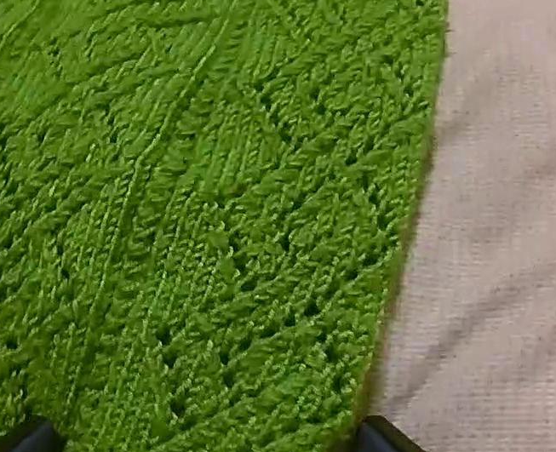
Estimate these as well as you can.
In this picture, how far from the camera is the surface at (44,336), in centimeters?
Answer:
16.3 centimeters
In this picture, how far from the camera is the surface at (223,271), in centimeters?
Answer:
17.0 centimeters
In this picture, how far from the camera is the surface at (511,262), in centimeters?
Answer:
17.5 centimeters
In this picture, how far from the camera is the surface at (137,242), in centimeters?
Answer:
17.5 centimeters
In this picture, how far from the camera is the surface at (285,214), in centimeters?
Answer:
17.7 centimeters
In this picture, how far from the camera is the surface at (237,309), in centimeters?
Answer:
16.5 centimeters
